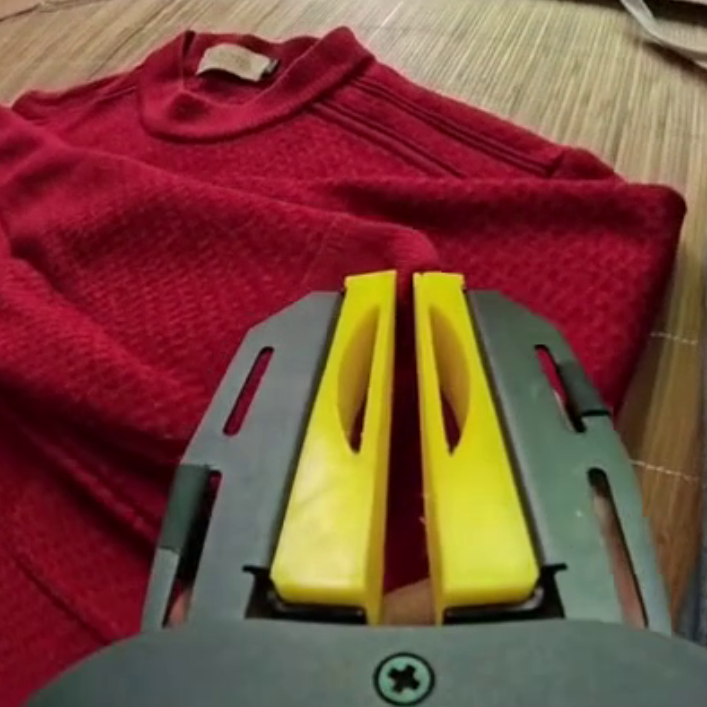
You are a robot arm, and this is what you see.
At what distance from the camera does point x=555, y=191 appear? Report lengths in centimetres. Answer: 20.3
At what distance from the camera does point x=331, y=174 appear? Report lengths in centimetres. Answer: 26.5
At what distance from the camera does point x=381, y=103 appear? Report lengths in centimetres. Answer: 27.4
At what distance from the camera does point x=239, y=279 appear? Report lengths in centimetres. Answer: 22.8
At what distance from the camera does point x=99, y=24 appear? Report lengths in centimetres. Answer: 48.5
